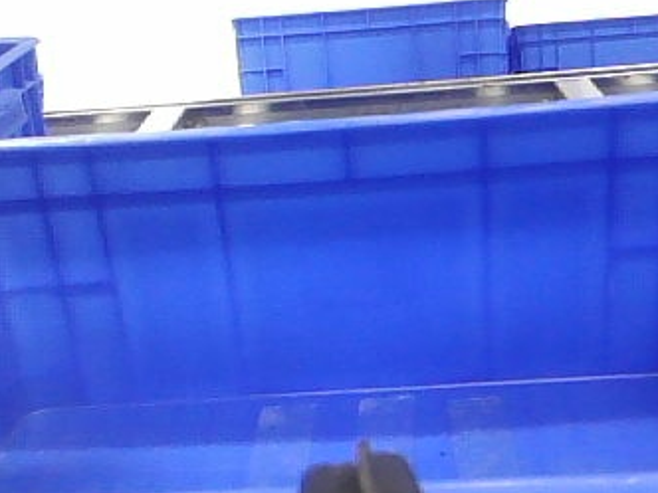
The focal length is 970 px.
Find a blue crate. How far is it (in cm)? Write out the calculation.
Position in the image: (438, 40)
Edges: (239, 57), (505, 36)
Span in the image = sqrt((505 - 239)^2 + (57 - 36)^2) = 267 px
True span: about 42.7 cm
Depth = focal length * true span / span in the image = 970 * 42.7 / 267 = 155.1 cm
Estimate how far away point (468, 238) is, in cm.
51.6
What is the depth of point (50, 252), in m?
0.53
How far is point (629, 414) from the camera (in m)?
0.52
